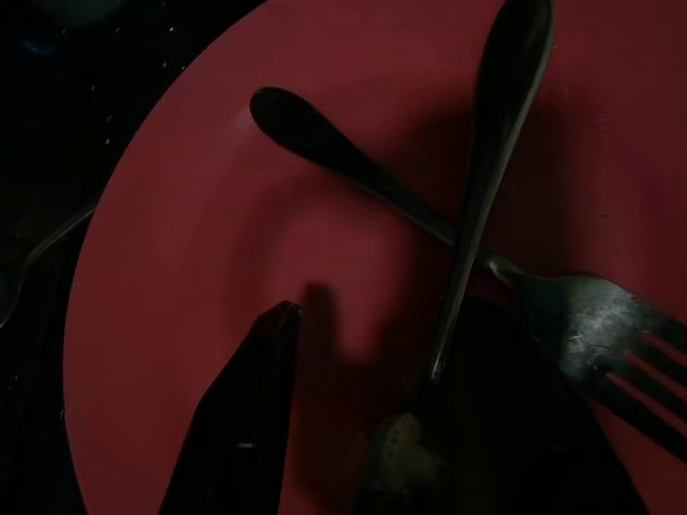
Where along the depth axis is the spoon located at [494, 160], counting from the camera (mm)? 102 mm
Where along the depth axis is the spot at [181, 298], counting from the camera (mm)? 149 mm
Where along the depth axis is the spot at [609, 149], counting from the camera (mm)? 107 mm
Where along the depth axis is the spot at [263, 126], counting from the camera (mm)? 145 mm
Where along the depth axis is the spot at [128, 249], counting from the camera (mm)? 147 mm
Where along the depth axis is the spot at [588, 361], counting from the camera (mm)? 97 mm
